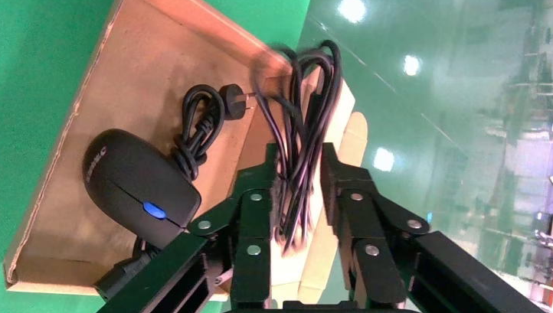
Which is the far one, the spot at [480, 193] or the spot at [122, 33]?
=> The spot at [480, 193]
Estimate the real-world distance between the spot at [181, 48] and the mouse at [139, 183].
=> Roughly 124 mm
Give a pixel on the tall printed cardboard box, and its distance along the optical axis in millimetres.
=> I can't tell, because I don't see any tall printed cardboard box.
